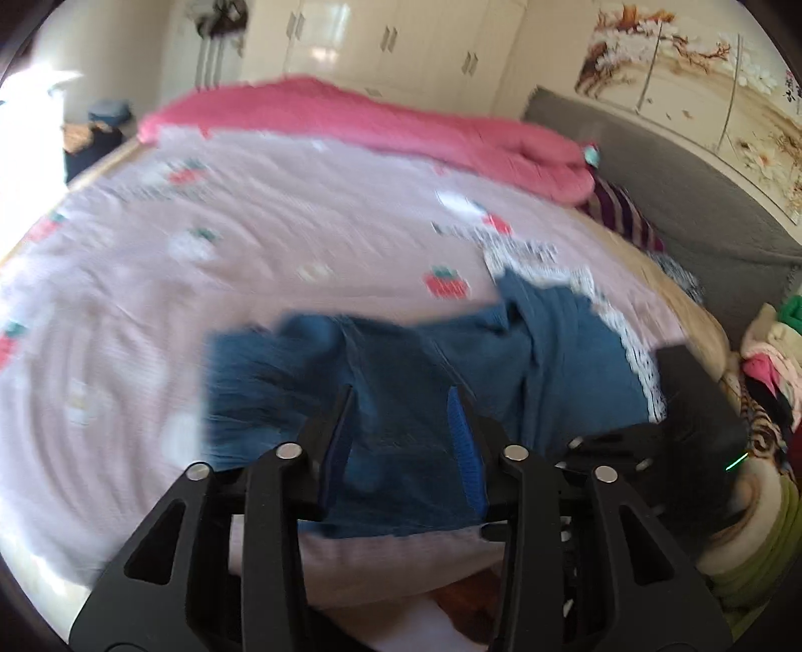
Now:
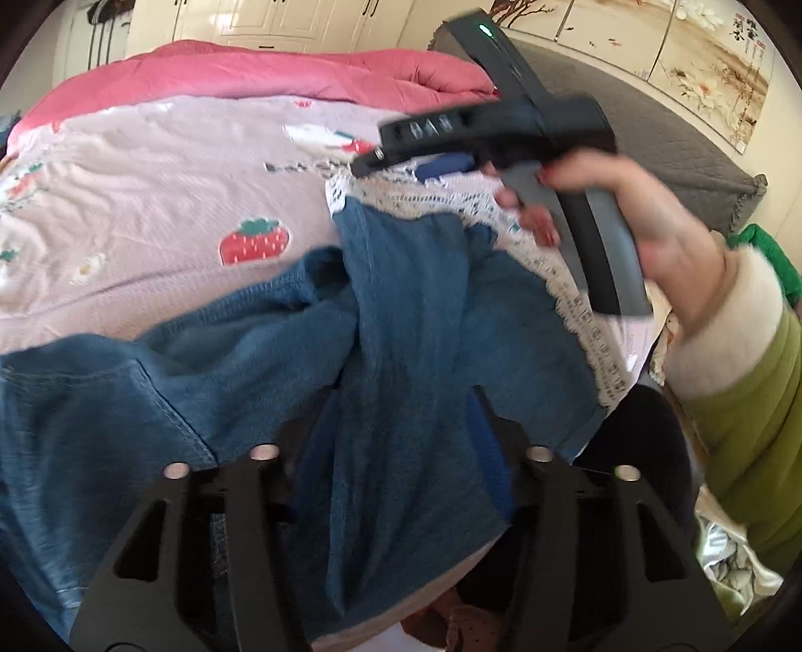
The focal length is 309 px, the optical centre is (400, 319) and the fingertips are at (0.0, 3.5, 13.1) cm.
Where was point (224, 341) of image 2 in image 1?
[464, 343]
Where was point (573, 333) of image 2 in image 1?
[636, 374]
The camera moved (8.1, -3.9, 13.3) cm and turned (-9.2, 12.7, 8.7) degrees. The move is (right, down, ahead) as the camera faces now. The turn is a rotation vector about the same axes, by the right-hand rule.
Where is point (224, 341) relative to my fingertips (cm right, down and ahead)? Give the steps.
Same point in image 1: (464, 343)
Lens distortion: too large to triangulate
Depth ~ 13.0 cm
Right of the camera ~ -8.4 cm
Down from the camera ~ 1.0 cm
Offset = (right, down, depth) - fingertips = (-8.4, 1.0, 13.0) - (0.0, 3.5, 13.1) = (-8.4, -2.5, -0.1) cm
If I closed now, would that point be between the fingertips? no
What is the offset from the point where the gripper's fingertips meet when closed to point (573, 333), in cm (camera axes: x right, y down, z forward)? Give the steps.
Same point in image 1: (636, 374)
Lens distortion: too large to triangulate
Depth ~ 25.1 cm
Right of the camera ~ 15.9 cm
Down from the camera ~ 1.2 cm
Offset = (right, down, depth) - fingertips = (15.9, 1.2, 25.1) - (0.0, 3.5, 13.1) = (15.9, -2.3, 12.0) cm
If I closed now, would that point be between the fingertips? no
